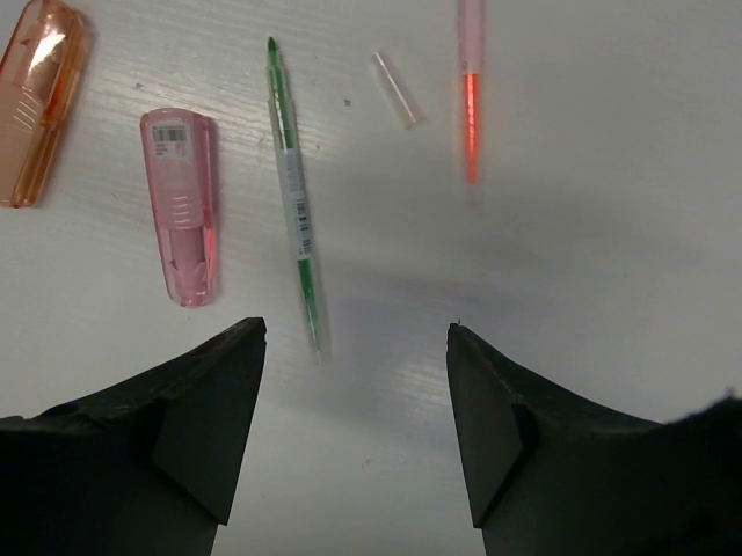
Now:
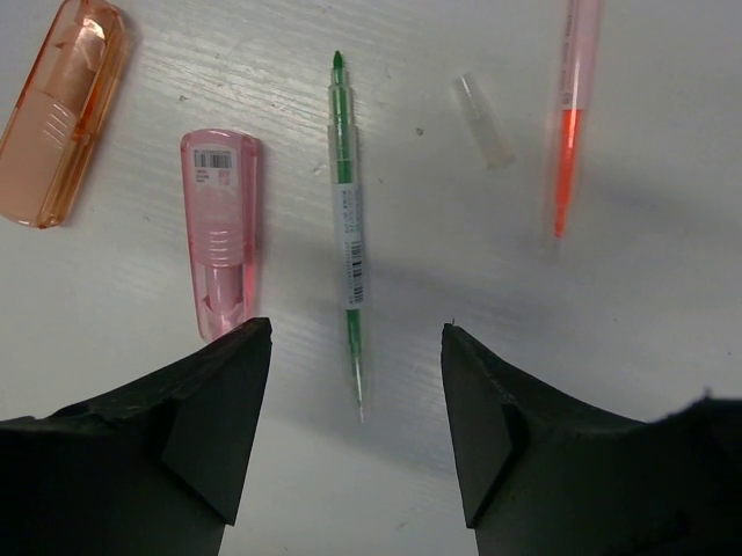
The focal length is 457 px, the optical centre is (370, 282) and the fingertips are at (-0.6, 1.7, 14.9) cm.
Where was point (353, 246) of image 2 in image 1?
[298, 203]
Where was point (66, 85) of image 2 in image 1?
[33, 75]
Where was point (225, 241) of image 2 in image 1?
[186, 205]
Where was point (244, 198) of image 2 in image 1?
[199, 167]
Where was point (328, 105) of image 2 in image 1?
[267, 84]
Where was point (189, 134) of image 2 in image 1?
[147, 114]
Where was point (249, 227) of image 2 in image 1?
[206, 193]
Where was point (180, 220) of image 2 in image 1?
[143, 194]
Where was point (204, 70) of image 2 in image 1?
[156, 60]
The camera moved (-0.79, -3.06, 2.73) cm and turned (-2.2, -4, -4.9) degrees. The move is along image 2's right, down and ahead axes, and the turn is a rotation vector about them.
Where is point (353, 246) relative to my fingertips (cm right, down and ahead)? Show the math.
In image 1: (298, 203)
Lens distortion: small
With the camera's turn undone = (298, 203) rotated by (2.2, 4, 4.9) degrees = (338, 181)
Shift in y = 181 - 246 = -65 px
Pixels from centre = 181 - 282 = -101 px
Depth = (focal length * move down - pixels from centre * move ahead) / shift = (457 * (-3.06) - (-101) * 2.73) / (-65) = (-1398.42 - (-275.73)) / (-65) = -1122.69 / (-65) = 17.3 cm
Right of the camera = (x - centre x) * depth / focal length = (353 - 370) * 17.3 / 457 = -0.6 cm
Down from the camera = (y - centre y) * depth / focal length = (246 - 282) * 17.3 / 457 = -1.4 cm
From the fingertips = (right, down, depth) - fingertips = (-0.6, -1.4, 17.3) - (-0.6, 1.7, 14.9) = (0.0, -3.1, 2.4) cm
Would closing now pinch that exact spot? no
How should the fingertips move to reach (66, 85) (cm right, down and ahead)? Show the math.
In image 1: (33, 75)
Lens distortion: small
With the camera's turn undone = (33, 75) rotated by (2.2, 4, 4.9) degrees = (93, 37)
Shift in y = 37 - 85 = -48 px
Pixels from centre = 37 - 282 = -245 px
Depth = (focal length * move down - pixels from centre * move ahead) / shift = (457 * (-3.06) - (-245) * 2.73) / (-48) = (-1398.42 - (-668.85)) / (-48) = -729.57 / (-48) = 15.2 cm
Right of the camera: about -10.3 cm
Down from the camera: about -6.7 cm
From the fingertips = (right, down, depth) - fingertips = (-10.3, -6.7, 15.2) - (-0.6, 1.7, 14.9) = (-9.7, -8.4, 0.3) cm
Would closing now pinch that exact spot? no
